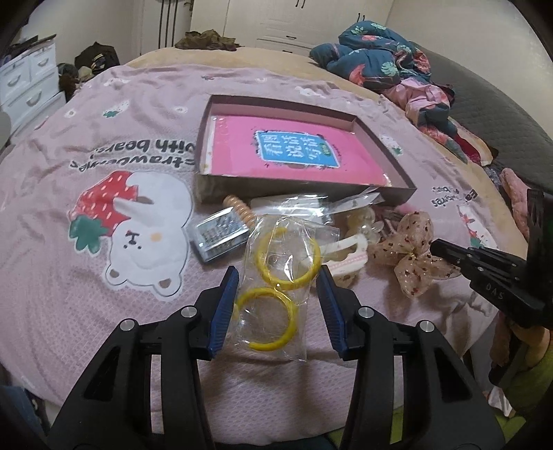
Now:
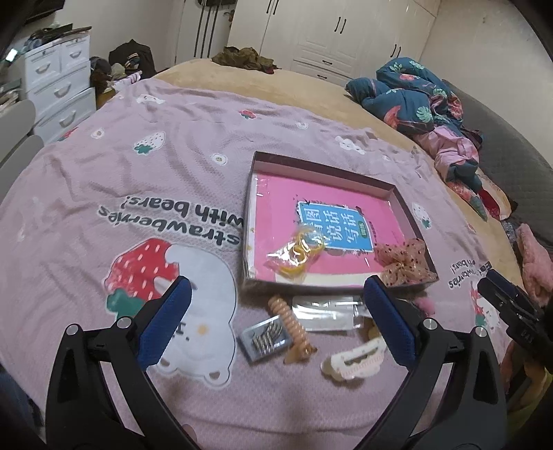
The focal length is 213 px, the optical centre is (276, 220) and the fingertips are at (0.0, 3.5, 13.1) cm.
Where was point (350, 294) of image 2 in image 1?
[315, 191]
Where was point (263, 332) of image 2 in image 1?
[215, 225]
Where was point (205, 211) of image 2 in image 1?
[164, 144]
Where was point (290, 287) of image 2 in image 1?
[246, 182]
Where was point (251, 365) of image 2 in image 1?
[205, 268]
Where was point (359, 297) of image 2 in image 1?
[325, 195]
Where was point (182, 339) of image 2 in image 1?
[134, 248]
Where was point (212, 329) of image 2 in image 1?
[165, 236]
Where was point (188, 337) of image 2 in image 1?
[141, 245]
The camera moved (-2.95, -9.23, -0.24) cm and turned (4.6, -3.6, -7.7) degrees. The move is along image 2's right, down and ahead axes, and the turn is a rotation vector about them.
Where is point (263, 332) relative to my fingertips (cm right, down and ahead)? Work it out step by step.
Match in image 1: (215, 225)
Lens distortion: too large to triangulate
Depth by eye ~ 17.9 cm
Right of the camera ~ -1.2 cm
Down from the camera ~ 10.4 cm
From the fingertips = (right, down, depth) - fingertips = (-1.2, 10.4, 17.9) - (0.0, 3.5, 13.1) = (-1.2, 6.9, 4.8) cm
If I closed now, would that point be between the fingertips? no
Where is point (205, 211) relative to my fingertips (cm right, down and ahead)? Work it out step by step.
Match in image 1: (164, 144)
Lens distortion: too large to triangulate
Depth by eye ~ 27.4 cm
Right of the camera ~ -9.5 cm
Down from the camera ~ -1.2 cm
From the fingertips = (right, down, depth) - fingertips = (-9.5, -1.2, 27.4) - (0.0, 3.5, 13.1) = (-9.5, -4.7, 14.3) cm
If I closed now, would that point be between the fingertips? no
